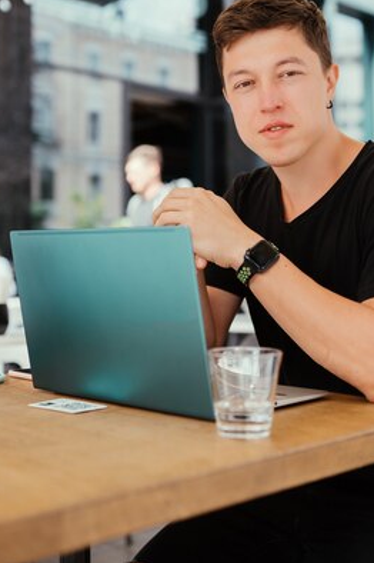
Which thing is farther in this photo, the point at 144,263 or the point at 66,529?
the point at 144,263

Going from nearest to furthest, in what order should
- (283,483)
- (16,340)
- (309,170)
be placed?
1. (283,483)
2. (309,170)
3. (16,340)

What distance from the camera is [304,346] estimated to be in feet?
3.99

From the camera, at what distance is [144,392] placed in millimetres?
1187

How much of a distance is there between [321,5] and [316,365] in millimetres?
7830

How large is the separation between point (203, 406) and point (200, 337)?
0.34 feet

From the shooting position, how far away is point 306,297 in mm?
1197

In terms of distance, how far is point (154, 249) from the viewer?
107 centimetres

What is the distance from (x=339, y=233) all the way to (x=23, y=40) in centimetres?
632

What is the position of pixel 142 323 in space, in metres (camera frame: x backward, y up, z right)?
(-1.12, -0.05, -0.06)

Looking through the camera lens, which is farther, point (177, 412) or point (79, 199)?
point (79, 199)

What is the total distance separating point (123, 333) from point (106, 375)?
4.3 inches

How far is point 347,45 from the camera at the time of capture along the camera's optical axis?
9089 mm

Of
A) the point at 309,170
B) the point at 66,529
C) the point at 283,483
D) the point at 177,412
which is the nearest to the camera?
the point at 66,529

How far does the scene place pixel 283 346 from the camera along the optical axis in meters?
1.50

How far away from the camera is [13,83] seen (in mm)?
7154

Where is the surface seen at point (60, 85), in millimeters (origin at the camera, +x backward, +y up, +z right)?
(-7420, 1683, -1084)

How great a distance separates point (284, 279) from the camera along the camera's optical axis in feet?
3.98

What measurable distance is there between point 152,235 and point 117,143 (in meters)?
6.78

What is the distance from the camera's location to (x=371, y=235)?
1348 millimetres

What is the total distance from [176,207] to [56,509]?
0.65 m

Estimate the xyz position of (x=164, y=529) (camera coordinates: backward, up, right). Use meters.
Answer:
(-1.47, -0.41, -0.04)

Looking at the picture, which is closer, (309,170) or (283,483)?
(283,483)
